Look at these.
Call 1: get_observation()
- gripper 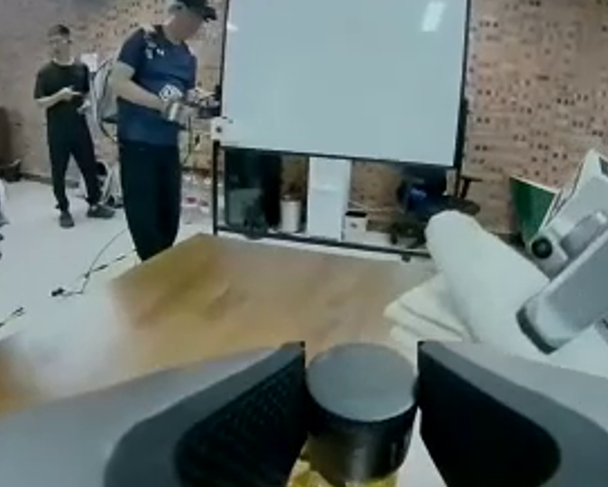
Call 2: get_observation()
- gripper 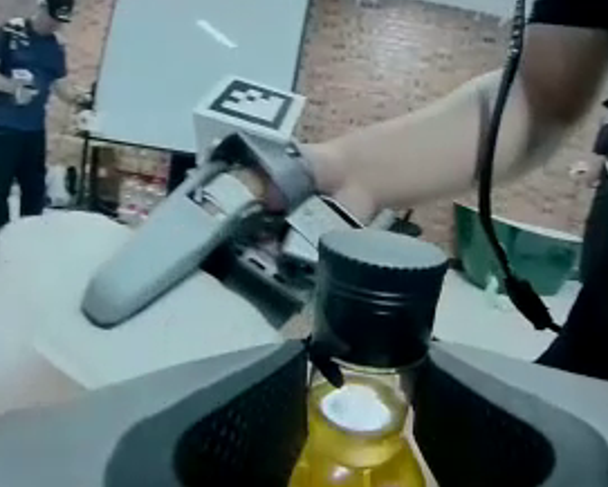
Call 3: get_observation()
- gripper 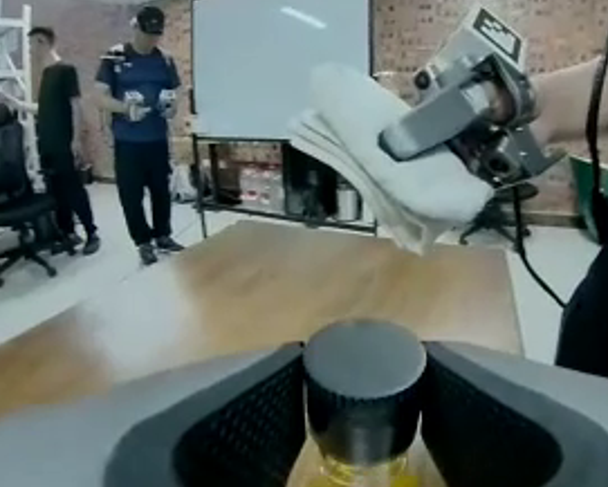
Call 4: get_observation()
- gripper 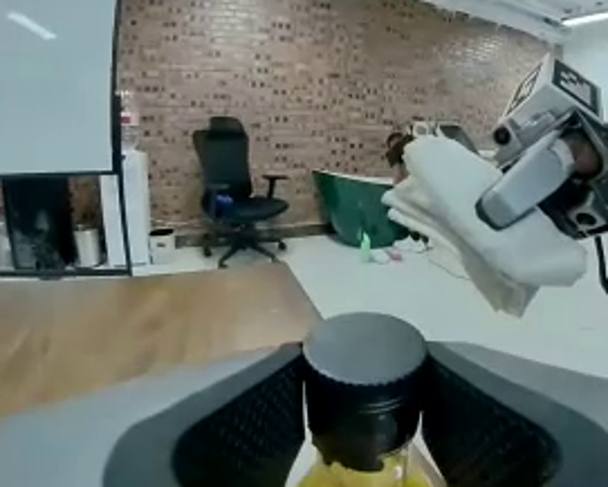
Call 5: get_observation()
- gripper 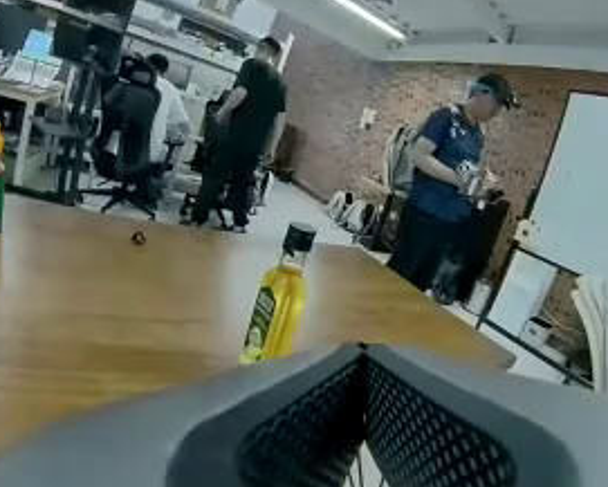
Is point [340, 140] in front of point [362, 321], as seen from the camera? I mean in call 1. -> Nope
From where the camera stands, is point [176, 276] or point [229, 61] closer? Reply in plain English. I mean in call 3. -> Point [176, 276], it seems.
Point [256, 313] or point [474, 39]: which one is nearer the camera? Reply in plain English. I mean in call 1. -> Pretty sure it's point [256, 313].
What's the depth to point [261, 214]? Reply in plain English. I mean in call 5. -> Close to 3.76 m.
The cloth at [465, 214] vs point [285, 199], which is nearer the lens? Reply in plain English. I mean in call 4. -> It's the cloth at [465, 214].
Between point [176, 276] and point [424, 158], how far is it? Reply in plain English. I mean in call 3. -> Close to 0.47 m.
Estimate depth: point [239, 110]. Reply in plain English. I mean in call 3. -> That's 1.87 m.
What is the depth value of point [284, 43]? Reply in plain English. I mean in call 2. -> About 1.45 m from the camera.
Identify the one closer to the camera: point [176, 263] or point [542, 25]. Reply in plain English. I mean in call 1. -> Point [176, 263].
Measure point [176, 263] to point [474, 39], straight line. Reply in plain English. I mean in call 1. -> About 3.03 m apart.
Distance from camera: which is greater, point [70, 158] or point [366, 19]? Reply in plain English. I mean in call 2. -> Point [70, 158], I'd say.
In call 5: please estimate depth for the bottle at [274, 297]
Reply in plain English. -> The bottle at [274, 297] sits about 0.39 m away.
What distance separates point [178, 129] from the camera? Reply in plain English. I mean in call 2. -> Looks like 1.67 m.
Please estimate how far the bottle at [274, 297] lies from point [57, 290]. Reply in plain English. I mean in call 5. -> Close to 0.32 m.
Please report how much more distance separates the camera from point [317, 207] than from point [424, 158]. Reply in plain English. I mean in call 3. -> The gap is 2.67 m.
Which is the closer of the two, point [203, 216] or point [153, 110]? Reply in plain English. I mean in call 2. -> Point [203, 216], by the look of it.
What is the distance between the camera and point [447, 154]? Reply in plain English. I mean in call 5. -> 1.52 m, roughly.
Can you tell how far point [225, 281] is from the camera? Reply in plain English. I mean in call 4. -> 0.61 m, roughly.
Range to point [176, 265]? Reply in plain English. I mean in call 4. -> Estimated at 2.62 m.
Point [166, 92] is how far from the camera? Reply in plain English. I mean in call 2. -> 1.63 m or so.
